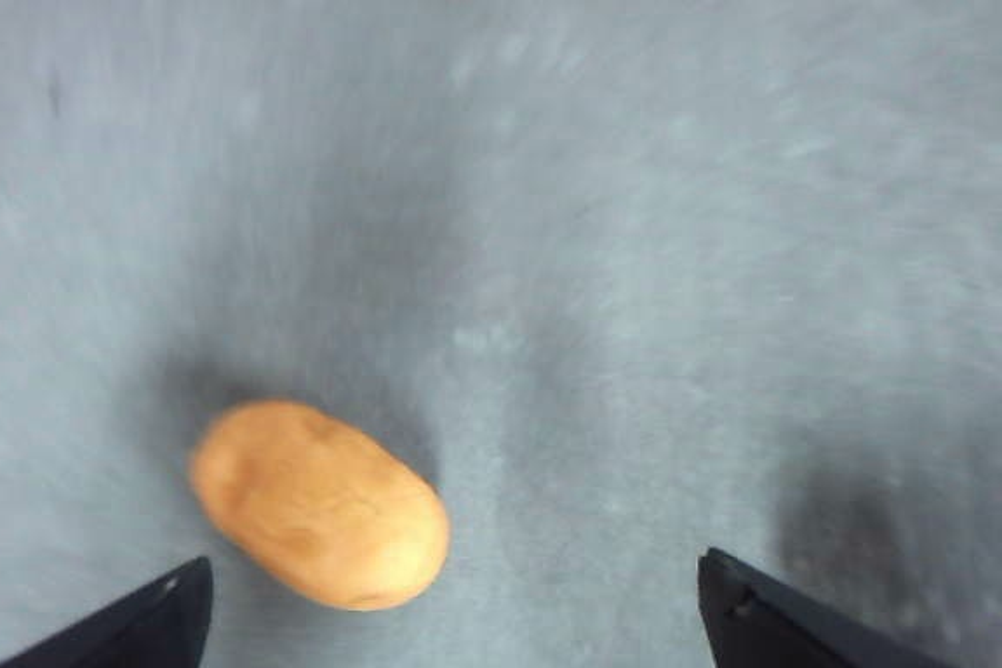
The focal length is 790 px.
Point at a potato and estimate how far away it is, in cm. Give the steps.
Position in the image: (326, 505)
Edges: (212, 421), (426, 587)
Size in pixels = √((426 - 212)² + (587 - 421)²) = 271 px
Physical size ≈ 9.6 cm
Depth = focal length × physical size / size in pixels = 790 × 9.6 / 271 = 28.0 cm
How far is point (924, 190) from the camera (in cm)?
44.1
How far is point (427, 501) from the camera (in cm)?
27.8
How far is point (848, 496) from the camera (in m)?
0.381
